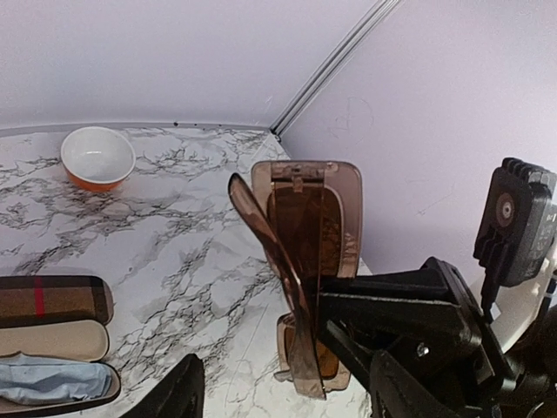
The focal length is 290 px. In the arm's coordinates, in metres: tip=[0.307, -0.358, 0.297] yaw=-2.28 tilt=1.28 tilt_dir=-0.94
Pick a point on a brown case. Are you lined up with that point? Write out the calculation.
Brown case: pixel (74, 340)
Going straight down, the gripper lands at: (140, 405)
Gap right in the picture ≈ -0.090 m
Gap up in the picture ≈ 0.045 m
Picture right, in the arm's axes = (cos(yaw), sin(yaw)) = (cos(-2.28), sin(-2.28)) = (-0.651, -0.759)
Picture up, in the arm's axes = (-sin(yaw), cos(yaw)) = (0.759, -0.651)
Move = gap right × picture right + gap up × picture up = -0.090 × (-0.651, -0.759) + 0.045 × (0.759, -0.651) = (0.093, 0.039) m
New position = tip + move = (0.307, -0.358) + (0.093, 0.039) = (0.400, -0.319) m
Distance to move = √(0.093² + 0.039²) = 0.101 m
Lined up (within 0.02 m)? 0.101 ≥ 0.02, so no
